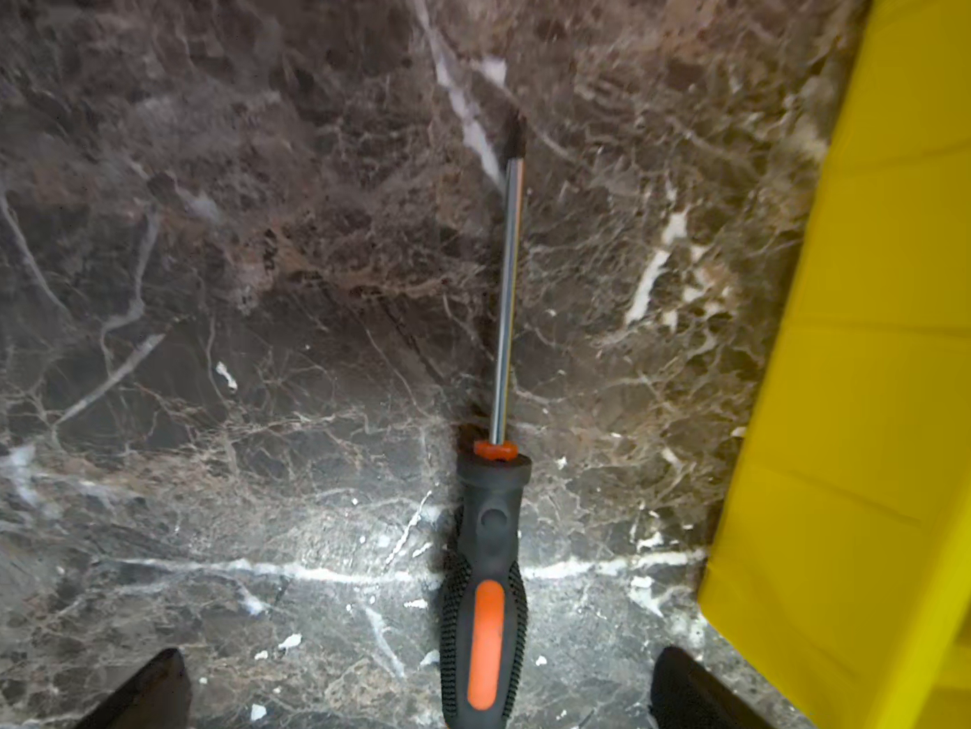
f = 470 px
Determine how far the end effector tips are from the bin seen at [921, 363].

About 14.3 centimeters

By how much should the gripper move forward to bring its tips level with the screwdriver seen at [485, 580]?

About 4.9 centimeters

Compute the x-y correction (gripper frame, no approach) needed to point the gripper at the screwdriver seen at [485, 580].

2.3 centimeters to the right and 2.5 centimeters down

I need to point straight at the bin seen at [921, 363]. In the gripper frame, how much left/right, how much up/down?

12.8 centimeters to the right and 4.4 centimeters up

